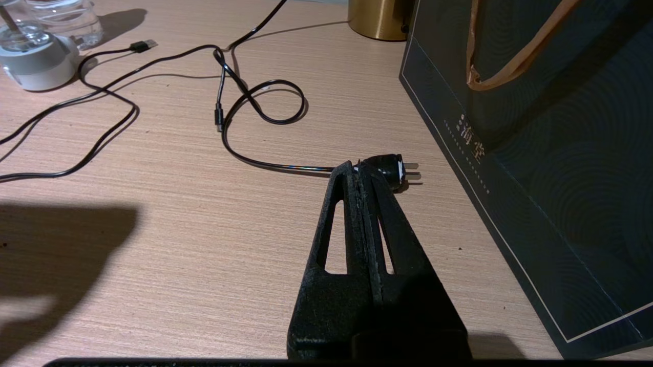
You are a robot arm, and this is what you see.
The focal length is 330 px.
**Measure the straight-line distance from pixel (403, 164) to pixel (530, 163). I need it in centimetres. Number only.**
11.7

**Could you estimate how far pixel (146, 228) is from the camera, in centimetres? Number only.**
27.2

**Pick the nearer of pixel (371, 91) and pixel (403, 164).**
pixel (403, 164)

**distance from camera to pixel (418, 74), in centimetres? Number only.**
36.1

**Estimate how far pixel (146, 228) lies from pixel (371, 91) in the physical scene. I need it in centimetres. Number only.**
28.2

**Give me the direct distance from pixel (418, 74) to pixel (414, 79). I need it in centimetres. Number only.**
1.2

**Which is the more distant of pixel (530, 163) and pixel (472, 197)?**
pixel (472, 197)

